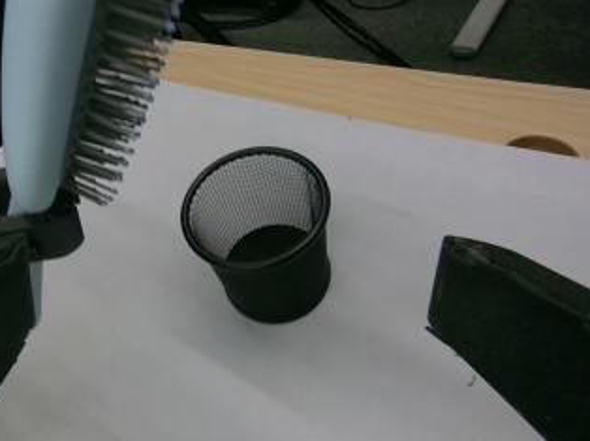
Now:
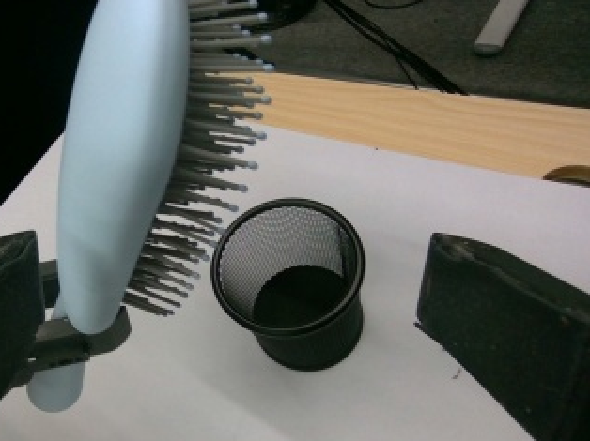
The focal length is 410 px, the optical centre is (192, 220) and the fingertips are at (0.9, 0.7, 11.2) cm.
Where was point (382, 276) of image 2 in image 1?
[350, 236]
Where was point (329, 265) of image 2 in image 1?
[300, 221]
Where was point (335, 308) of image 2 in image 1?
[299, 244]
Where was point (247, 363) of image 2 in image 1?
[212, 314]
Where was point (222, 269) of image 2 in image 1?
[192, 213]
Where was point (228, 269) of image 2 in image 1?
[198, 214]
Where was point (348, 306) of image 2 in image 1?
[312, 242]
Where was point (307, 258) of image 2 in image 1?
[278, 214]
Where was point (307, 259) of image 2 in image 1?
[278, 216]
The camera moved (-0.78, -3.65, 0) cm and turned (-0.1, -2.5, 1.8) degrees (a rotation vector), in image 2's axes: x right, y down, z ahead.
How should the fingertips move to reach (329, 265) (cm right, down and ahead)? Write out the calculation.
Match in image 1: (300, 221)
Lens distortion: small
Corrected for the turn = (300, 221) rotated by (0.1, 2.5, -1.8) degrees = (319, 217)
Parallax in y = 217 − 265 = -48 px
Pixels from centre = 217 − 220 = -3 px
Depth = (focal length × move down − pixels from centre × move ahead) ÷ parallax = (410 × (-3.65) − (-3) × 0) ÷ (-48) = (-1496.5 − 0) ÷ (-48) = -1496.5 ÷ (-48) = 31.2 cm
Right of the camera = (x − centre x) × depth ÷ focal length = (329 − 192) × 31.2 ÷ 410 = 10.4 cm
Down from the camera = (y − centre y) × depth ÷ focal length = (265 − 220) × 31.2 ÷ 410 = 3.4 cm
From the fingertips = (right, down, depth) − fingertips = (10.4, 3.4, 31.2) − (0.9, 0.7, 11.2) = (9.5, 2.7, 20.0) cm
If I closed now, would that point be between the fingertips? no
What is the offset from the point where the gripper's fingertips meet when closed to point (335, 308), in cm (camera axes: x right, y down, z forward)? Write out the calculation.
Match in image 1: (299, 244)
Lens distortion: small
Corrected for the turn = (299, 244) rotated by (0.1, 2.5, -1.8) degrees = (319, 240)
Parallax in y = 240 − 308 = -68 px
Pixels from centre = 240 − 220 = 20 px
Depth = (focal length × move down − pixels from centre × move ahead) ÷ parallax = (410 × (-3.65) − 20 × 0) ÷ (-68) = (-1496.5 − 0) ÷ (-68) = -1496.5 ÷ (-68) = 22.0 cm
Right of the camera = (x − centre x) × depth ÷ focal length = (335 − 192) × 22.0 ÷ 410 = 7.7 cm
Down from the camera = (y − centre y) × depth ÷ focal length = (308 − 220) × 22.0 ÷ 410 = 4.7 cm
From the fingertips = (right, down, depth) − fingertips = (7.7, 4.7, 22.0) − (0.9, 0.7, 11.2) = (6.8, 4.0, 10.8) cm
If I closed now, would that point be between the fingertips? no
